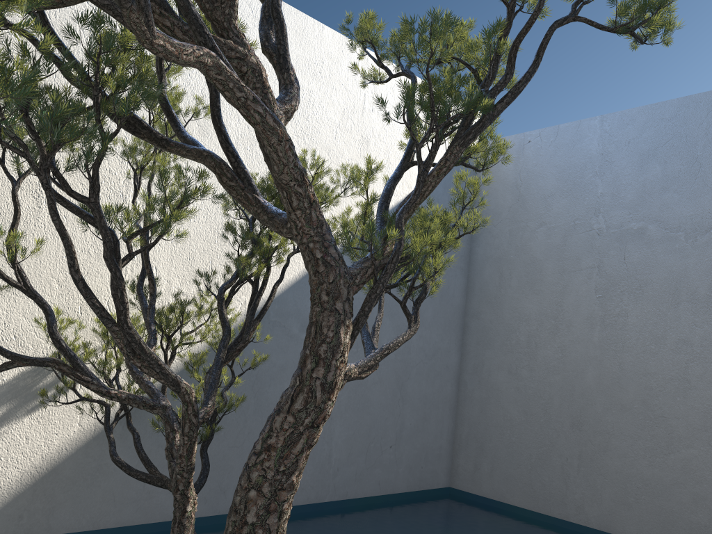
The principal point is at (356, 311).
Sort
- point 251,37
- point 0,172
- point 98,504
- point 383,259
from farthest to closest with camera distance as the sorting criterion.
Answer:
point 251,37
point 98,504
point 0,172
point 383,259

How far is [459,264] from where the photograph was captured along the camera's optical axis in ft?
15.9

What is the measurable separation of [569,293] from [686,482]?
54.2 inches

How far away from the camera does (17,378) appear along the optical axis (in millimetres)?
2724

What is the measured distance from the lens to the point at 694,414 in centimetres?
358

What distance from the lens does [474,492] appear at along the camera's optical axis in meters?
4.62

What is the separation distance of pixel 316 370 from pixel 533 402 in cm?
311

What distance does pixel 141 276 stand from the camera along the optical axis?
2.43 metres

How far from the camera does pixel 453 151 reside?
1.80 meters

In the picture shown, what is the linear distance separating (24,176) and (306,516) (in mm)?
2511

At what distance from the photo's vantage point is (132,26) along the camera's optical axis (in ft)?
3.87

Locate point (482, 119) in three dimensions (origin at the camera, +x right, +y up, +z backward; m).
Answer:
(0.37, 0.56, -1.79)

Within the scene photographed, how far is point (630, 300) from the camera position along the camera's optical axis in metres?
3.93

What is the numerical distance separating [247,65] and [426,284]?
97 centimetres

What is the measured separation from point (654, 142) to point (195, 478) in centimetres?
346

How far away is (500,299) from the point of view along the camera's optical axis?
183 inches

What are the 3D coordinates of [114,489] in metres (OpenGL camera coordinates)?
(-1.19, -0.88, -3.02)

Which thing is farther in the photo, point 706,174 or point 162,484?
point 706,174

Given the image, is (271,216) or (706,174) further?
(706,174)

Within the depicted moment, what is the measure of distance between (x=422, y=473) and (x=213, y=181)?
8.53 ft

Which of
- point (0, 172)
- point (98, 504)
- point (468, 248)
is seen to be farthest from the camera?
point (468, 248)

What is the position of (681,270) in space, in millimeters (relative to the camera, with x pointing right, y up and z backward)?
(1970, 247, -3727)

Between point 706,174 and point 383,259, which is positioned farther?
point 706,174
